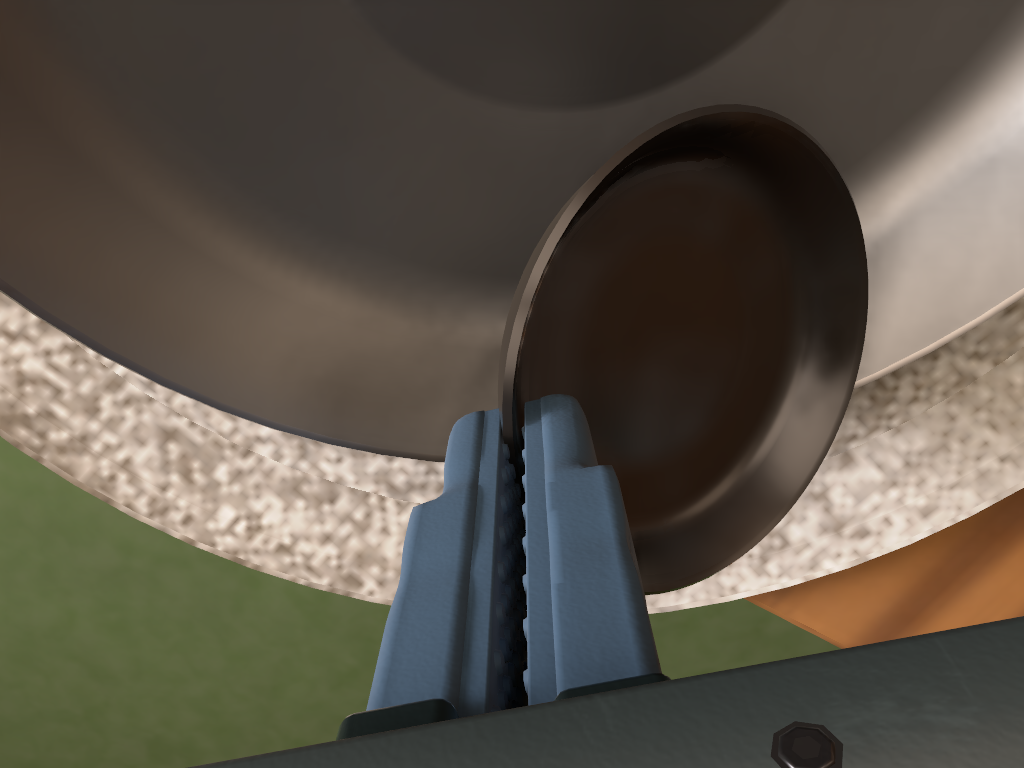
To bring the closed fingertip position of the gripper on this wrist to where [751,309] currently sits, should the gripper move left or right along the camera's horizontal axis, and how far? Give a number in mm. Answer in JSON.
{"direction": "right", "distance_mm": 55}

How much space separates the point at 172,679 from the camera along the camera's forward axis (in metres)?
1.272

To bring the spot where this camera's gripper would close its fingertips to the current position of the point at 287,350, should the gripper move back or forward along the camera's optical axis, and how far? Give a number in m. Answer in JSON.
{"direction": "forward", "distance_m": 0.032}

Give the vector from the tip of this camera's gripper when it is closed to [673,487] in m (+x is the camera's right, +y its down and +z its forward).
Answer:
(0.036, 0.012, 0.035)

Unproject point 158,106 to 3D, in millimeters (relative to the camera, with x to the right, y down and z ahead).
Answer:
(-74, -58, 162)

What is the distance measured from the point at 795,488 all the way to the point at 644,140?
99 mm

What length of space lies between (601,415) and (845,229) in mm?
71

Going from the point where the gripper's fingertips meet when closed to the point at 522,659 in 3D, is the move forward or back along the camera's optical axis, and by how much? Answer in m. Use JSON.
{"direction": "back", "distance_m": 0.046}

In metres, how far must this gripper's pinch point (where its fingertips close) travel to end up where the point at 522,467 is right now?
0.008

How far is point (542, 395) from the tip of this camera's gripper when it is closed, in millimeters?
12

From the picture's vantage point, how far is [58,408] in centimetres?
22.5

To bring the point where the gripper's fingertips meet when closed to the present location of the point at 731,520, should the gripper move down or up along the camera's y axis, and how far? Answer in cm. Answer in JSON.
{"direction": "down", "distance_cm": 2.1}

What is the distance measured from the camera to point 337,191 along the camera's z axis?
0.184 m

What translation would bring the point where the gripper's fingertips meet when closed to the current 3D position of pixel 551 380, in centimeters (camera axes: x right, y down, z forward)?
(0.5, -1.3, 0.7)

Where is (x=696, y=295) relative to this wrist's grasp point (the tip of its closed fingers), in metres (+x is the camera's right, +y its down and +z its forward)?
(0.039, -0.032, 0.024)

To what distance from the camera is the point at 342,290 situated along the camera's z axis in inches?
7.65

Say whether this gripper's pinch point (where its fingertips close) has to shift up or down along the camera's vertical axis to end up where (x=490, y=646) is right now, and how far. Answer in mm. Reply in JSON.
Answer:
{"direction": "down", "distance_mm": 18}

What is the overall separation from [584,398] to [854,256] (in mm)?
73

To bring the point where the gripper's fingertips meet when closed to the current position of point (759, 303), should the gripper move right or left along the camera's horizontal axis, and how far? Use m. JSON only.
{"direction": "right", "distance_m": 0.057}

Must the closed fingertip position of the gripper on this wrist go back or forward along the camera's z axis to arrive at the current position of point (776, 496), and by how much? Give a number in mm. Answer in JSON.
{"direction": "forward", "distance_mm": 39}
